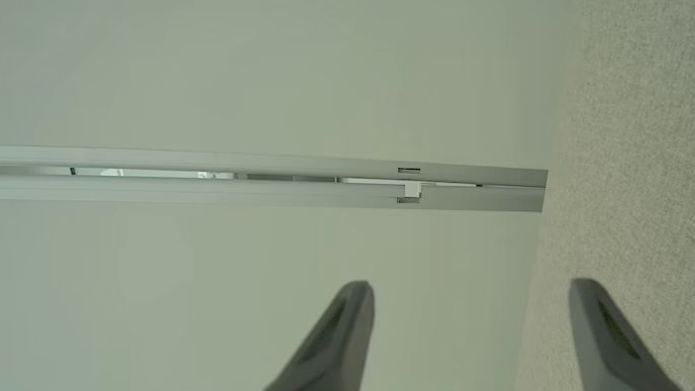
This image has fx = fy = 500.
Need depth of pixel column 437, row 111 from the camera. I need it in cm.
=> approx. 72.9 centimetres
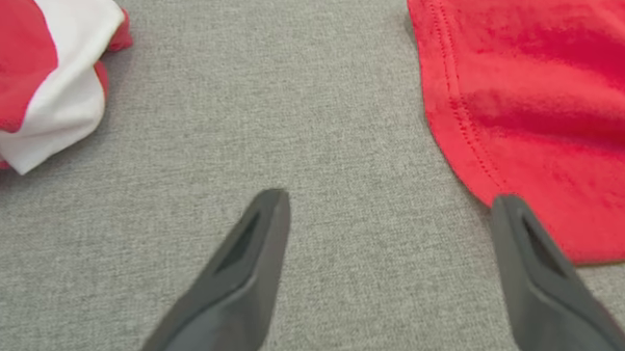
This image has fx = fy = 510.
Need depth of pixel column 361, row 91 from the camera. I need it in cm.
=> approx. 22.5 centimetres
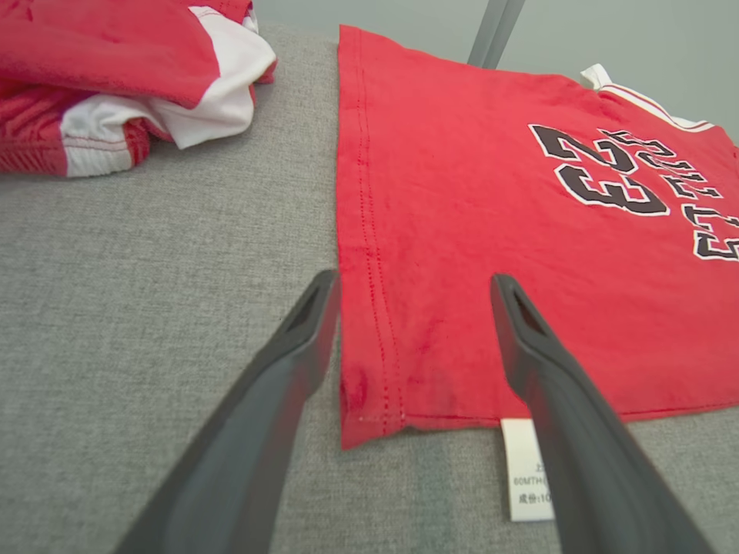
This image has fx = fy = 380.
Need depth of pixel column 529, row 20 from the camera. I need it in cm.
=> approx. 58.5 centimetres
